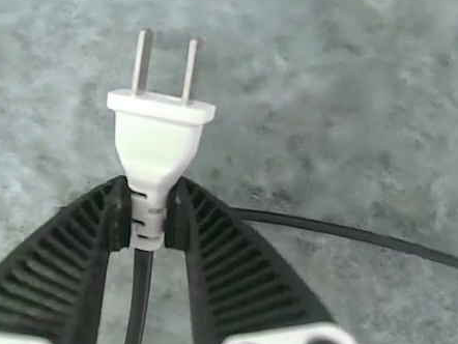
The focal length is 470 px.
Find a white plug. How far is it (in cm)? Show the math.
Position in the image: (158, 126)
Opposite edges: (115, 123), (194, 155)
Size in the image = √((194 - 115)² + (155 - 123)²) = 85 px
Real size ≈ 2.1 cm
Depth = focal length × real size / size in the image = 470 × 2.1 / 85 = 11.6 cm
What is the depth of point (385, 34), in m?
0.140
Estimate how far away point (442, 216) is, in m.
0.146
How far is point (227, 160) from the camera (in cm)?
14.2
